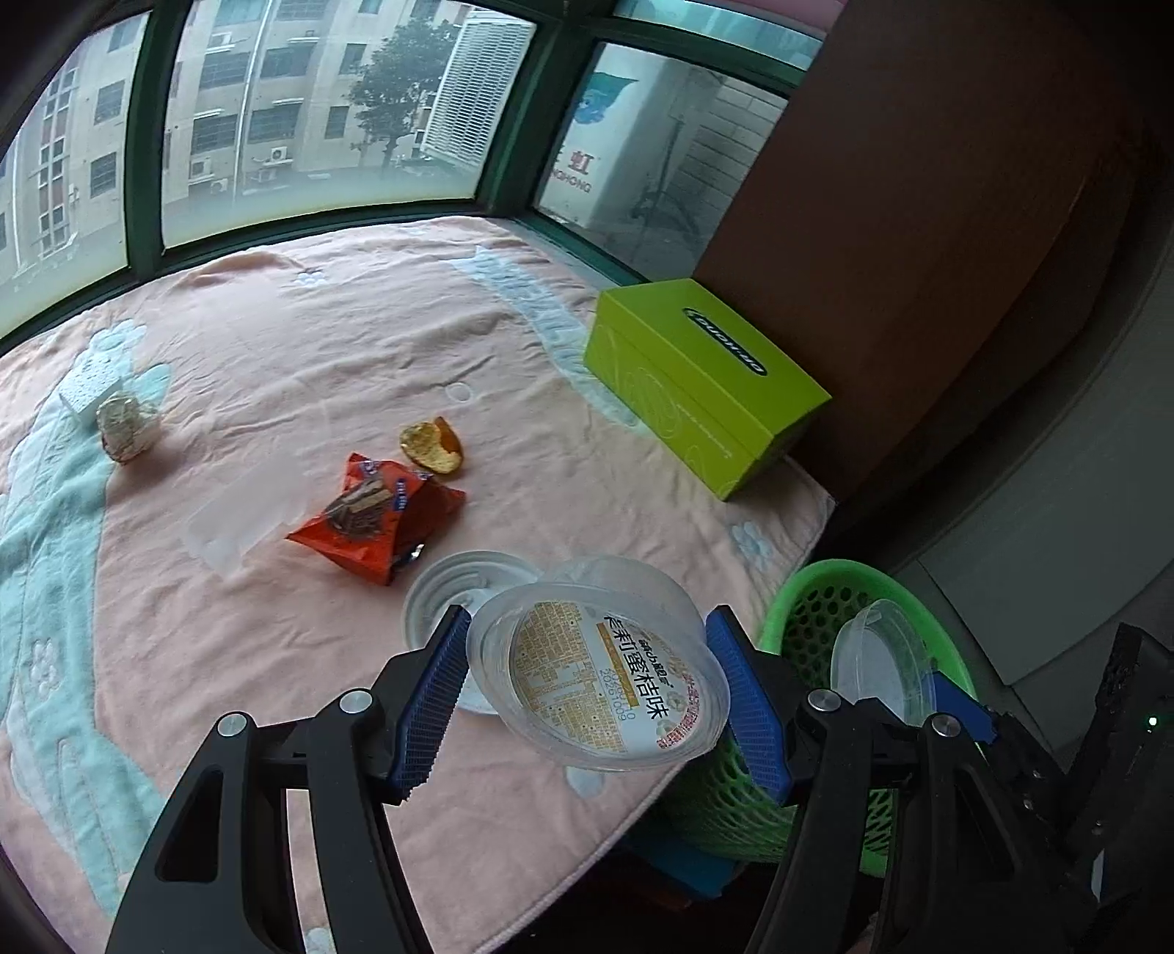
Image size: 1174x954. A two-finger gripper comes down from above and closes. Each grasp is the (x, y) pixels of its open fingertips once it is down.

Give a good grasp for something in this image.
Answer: [[330, 491], [440, 543]]

